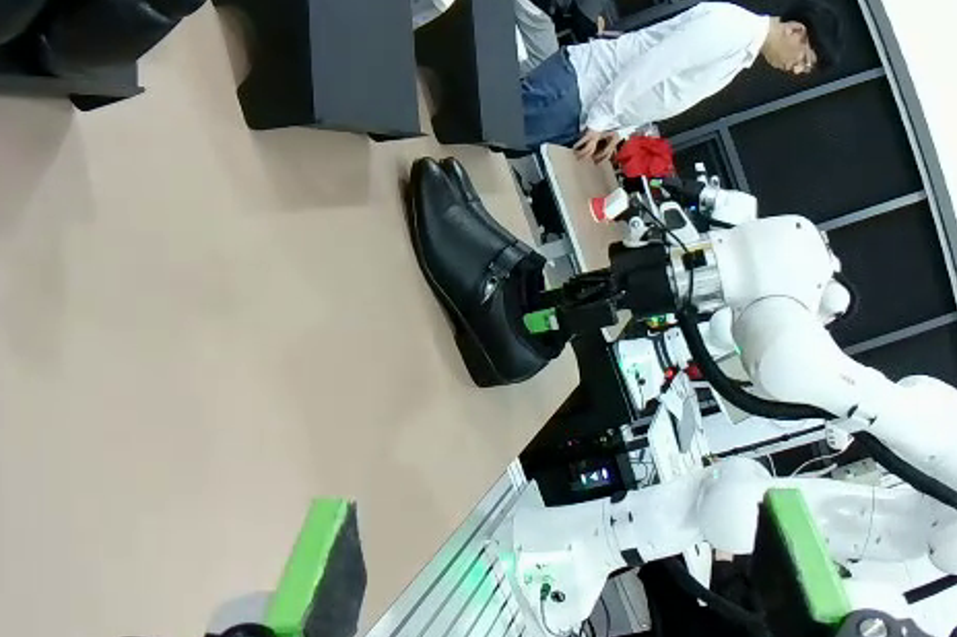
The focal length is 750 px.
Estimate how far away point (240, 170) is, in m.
0.523
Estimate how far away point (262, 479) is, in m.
0.449
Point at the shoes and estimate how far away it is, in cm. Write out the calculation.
Position in the image: (463, 246)
Edges: (433, 159), (534, 373)
Size in the image = √((534 - 433)² + (373 - 159)²) = 237 px
Real size ≈ 26.2 cm
Depth = focal length × real size / size in the image = 750 × 26.2 / 237 = 82.9 cm
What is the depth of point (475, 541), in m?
0.994
